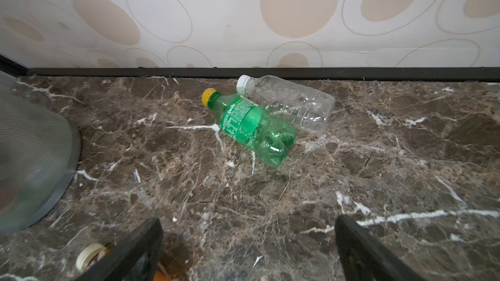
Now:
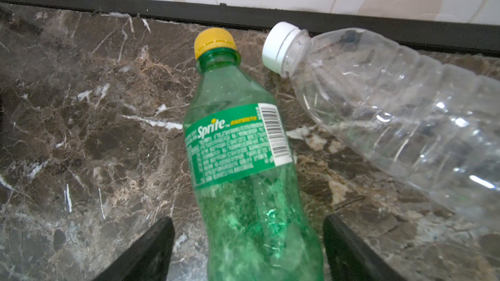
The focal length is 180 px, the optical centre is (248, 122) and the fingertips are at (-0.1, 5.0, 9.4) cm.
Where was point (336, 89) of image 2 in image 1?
[267, 100]
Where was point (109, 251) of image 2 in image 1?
[166, 195]
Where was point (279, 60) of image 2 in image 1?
[244, 90]
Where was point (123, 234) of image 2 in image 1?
[174, 184]
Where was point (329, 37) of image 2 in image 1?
[260, 79]
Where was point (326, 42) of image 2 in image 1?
[259, 81]
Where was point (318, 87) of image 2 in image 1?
[262, 99]
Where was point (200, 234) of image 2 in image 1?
[216, 173]
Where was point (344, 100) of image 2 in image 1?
[270, 102]
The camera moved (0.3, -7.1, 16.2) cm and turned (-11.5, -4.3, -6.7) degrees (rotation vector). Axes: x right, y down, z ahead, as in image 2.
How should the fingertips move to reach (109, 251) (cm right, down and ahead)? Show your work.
Same point in image 1: (166, 195)
Lens distortion: small
Without the rotation = (166, 195) rotated by (11.5, 4.3, 6.7) degrees = (180, 146)
Disparity in y = 146 - 251 = -105 px
Pixels from centre = 146 - 122 = 24 px
Depth = (focal length * move down - pixels from centre * move ahead) / disparity = (180 * (-7.1) - 24 * 16.2) / (-105) = (-1278 - 388.8) / (-105) = -1666.8 / (-105) = 15.9 cm
Right of the camera ~ -12.3 cm
Down from the camera ~ 10.7 cm
Offset = (right, down, depth) - fingertips = (-12.3, 10.7, 15.9) - (-0.1, 5.0, 9.4) = (-12.2, 5.7, 6.5) cm
Between the fingers? no
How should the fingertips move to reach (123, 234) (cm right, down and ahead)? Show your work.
Same point in image 1: (174, 184)
Lens distortion: small
Without the rotation = (174, 184) rotated by (11.5, 4.3, 6.7) degrees = (188, 137)
Disparity in y = 137 - 234 = -97 px
Pixels from centre = 137 - 122 = 15 px
Depth = (focal length * move down - pixels from centre * move ahead) / disparity = (180 * (-7.1) - 15 * 16.2) / (-97) = (-1278 - 243) / (-97) = -1521 / (-97) = 15.7 cm
Right of the camera ~ -10.8 cm
Down from the camera ~ 9.1 cm
Offset = (right, down, depth) - fingertips = (-10.8, 9.1, 15.7) - (-0.1, 5.0, 9.4) = (-10.7, 4.1, 6.3) cm
Between the fingers? no
